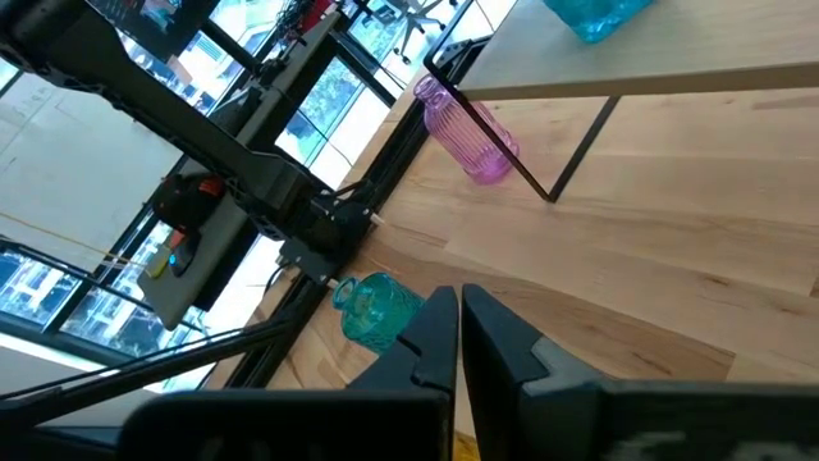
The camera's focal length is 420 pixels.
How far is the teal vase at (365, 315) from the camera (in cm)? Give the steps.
Actual span ≈ 6.0 cm
Edges: (351, 338), (391, 278)
Apparent span = √((391 − 351)² + (338 − 278)²) = 72 px
Distance from the camera = focal length × actual span / apparent span = 420 × 6.0 / 72 = 35.0 cm
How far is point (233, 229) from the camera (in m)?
0.860
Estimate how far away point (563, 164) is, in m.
0.403
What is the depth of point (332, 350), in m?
0.499
